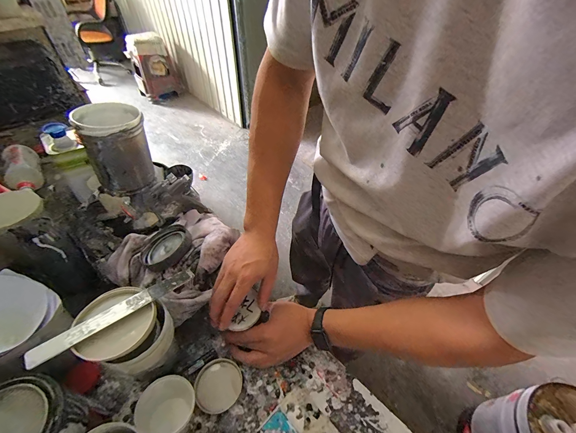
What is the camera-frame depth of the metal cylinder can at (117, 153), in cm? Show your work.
Opposite edges: (102, 103), (121, 194)
Actual span across the view ≈ 15.2 cm
Span in pixels = √((121 - 102)² + (194 - 103)²) = 93 px
Focal length ≈ 260 px
Depth = focal length × actual span / span in pixels = 260 × 15.2 / 93 = 42.5 cm
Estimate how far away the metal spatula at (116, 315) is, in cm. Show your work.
Opposite edges: (24, 363), (191, 271)
Actual span across the view ≈ 25.4 cm
Span in pixels = √((191 - 24)² + (363 - 271)²) = 191 px
Depth = focal length × actual span / span in pixels = 260 × 25.4 / 191 = 34.6 cm
